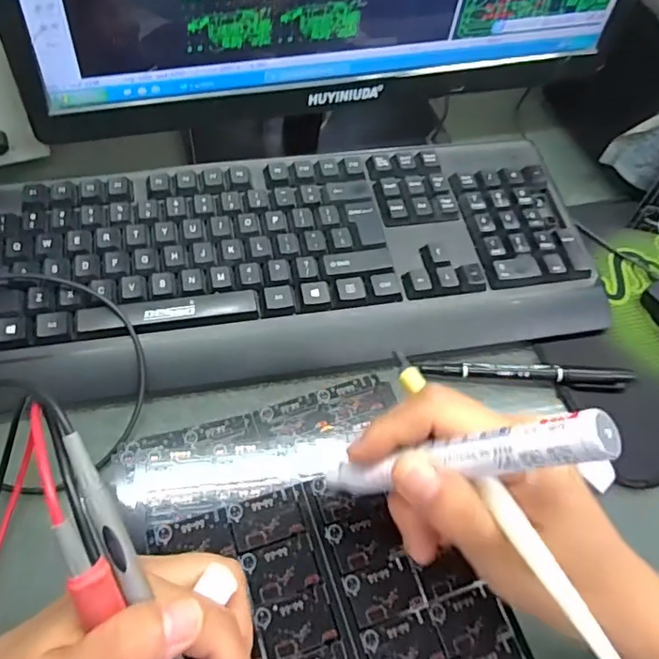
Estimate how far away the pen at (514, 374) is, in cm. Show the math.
Edge pixels: (417, 366), (634, 383)
Physical size across the view ≈ 14.2 cm
Apparent size = √((634 - 417)² + (383 - 366)²) = 218 px
Focal length ≈ 540 px
Depth = focal length · physical size / apparent size = 540 · 14.2 / 218 = 35.2 cm
